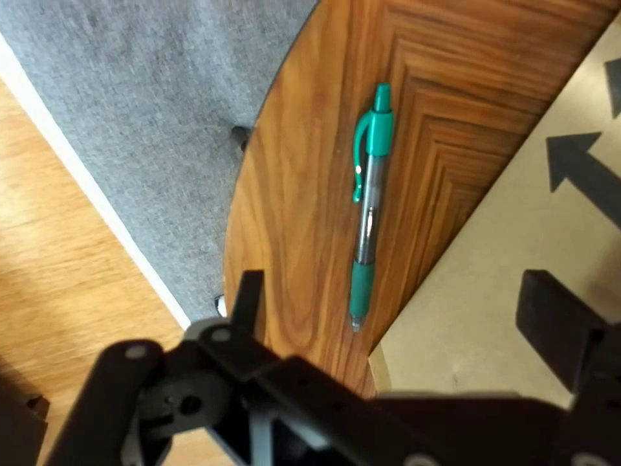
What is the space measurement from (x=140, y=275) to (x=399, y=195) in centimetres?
135.7

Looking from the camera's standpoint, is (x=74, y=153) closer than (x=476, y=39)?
No

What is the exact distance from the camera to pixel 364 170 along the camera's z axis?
0.699ft

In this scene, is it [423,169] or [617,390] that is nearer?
[617,390]

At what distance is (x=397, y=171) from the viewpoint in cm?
21.7

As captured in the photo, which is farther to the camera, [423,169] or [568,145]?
[423,169]

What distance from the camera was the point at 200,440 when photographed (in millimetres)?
2013

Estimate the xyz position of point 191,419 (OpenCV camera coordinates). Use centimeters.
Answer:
(-2.9, 4.5, 11.4)

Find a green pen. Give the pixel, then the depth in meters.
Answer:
[368,213], 0.224 meters

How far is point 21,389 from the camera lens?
168.5cm

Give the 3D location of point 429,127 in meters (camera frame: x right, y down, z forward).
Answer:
(0.051, -0.045, 0.205)

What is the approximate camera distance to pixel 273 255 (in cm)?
23.9

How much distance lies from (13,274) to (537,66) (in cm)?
154.0

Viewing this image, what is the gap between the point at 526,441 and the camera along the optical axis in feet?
0.276

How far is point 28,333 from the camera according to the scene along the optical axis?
153.4 cm

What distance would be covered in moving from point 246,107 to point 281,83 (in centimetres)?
52.7

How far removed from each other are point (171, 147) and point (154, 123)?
4.5 centimetres

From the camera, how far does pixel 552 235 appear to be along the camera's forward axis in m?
0.183
